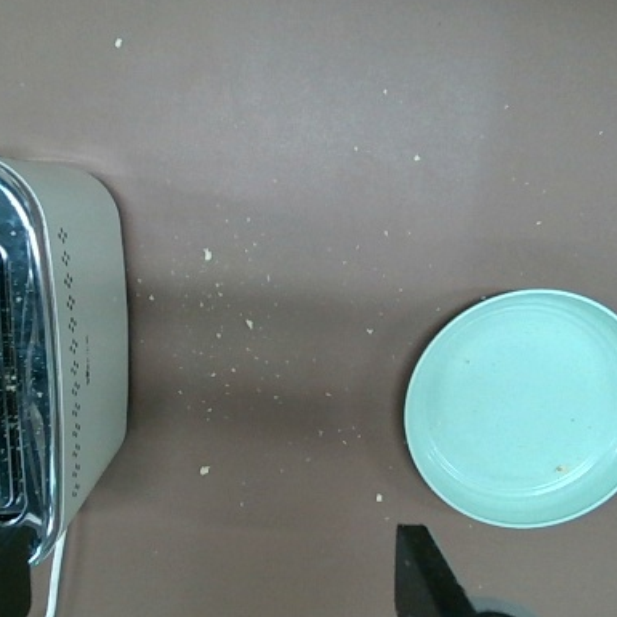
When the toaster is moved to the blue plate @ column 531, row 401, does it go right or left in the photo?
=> right
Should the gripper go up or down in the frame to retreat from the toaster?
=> down
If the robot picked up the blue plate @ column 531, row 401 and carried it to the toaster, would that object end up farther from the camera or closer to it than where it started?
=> closer
